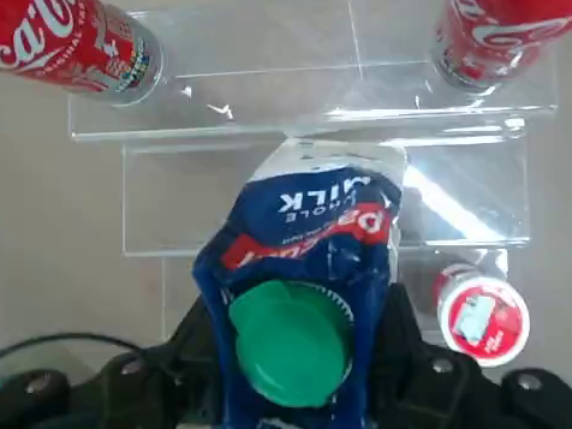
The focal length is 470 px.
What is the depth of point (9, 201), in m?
0.44
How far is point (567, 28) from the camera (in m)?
0.15
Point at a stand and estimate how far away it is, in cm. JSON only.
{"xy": [320, 109], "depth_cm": 26.6}
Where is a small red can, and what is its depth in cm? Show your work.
Position in the image: (480, 315)
Edge pixels: (437, 298), (528, 338)
Span in pixels = √((528 − 437)² + (338 − 298)²) = 99 px
True span ≈ 5.9 cm
Depth = focal length × true span / span in pixels = 470 × 5.9 / 99 = 28.0 cm
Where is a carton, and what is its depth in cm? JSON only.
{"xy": [307, 273], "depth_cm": 10.3}
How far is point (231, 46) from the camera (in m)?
0.27
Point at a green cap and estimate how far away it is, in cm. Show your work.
Position in the image: (291, 341)
Edge pixels: (235, 346), (349, 340)
Span in pixels = √((349 − 235)² + (346 − 340)²) = 114 px
True span ≈ 2.5 cm
Depth = focal length × true span / span in pixels = 470 × 2.5 / 114 = 10.3 cm
